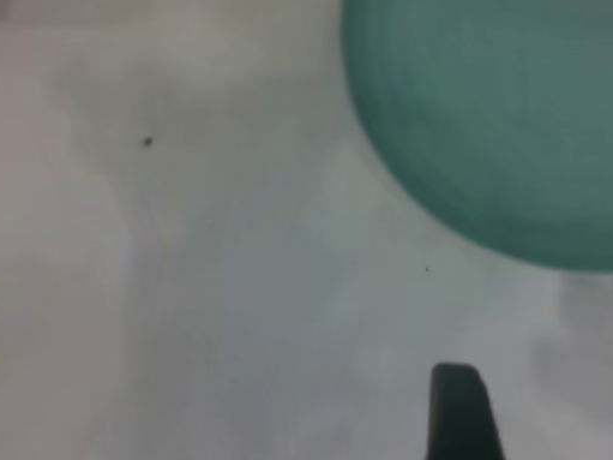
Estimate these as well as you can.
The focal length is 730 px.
[INFO] the spot at <604, 167> camera depth: 27 cm.
[INFO] greater camera distance (the spot at <440, 305>, the spot at <158, 263>): The spot at <158, 263>.
[INFO] distance from the spot at <440, 305> to the spot at <203, 24>: 17 cm.
